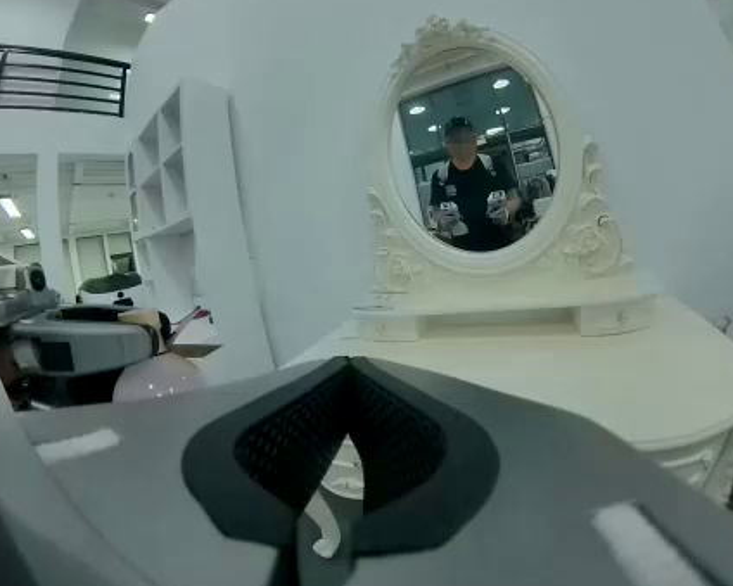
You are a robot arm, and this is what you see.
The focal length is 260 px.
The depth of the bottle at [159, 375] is 15.2 cm.
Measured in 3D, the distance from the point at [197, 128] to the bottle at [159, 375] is 117.0 cm.
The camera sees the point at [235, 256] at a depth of 106.5 cm.
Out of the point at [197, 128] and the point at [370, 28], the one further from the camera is the point at [197, 128].
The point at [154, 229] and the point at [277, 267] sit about 79.5 cm from each other.
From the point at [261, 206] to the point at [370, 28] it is 79.7 cm.
